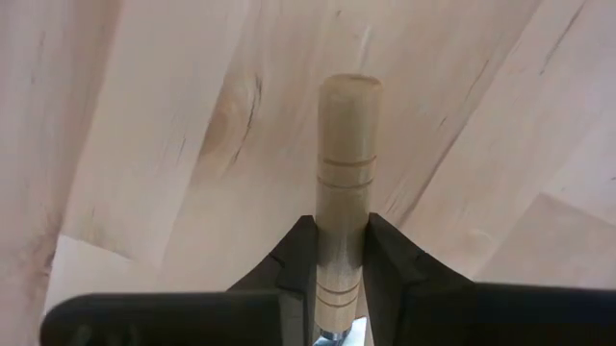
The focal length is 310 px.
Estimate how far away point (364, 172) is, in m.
0.08
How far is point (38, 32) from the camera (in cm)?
11.0
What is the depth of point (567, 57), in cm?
11.4
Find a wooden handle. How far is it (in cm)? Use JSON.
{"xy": [349, 96], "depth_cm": 7.3}
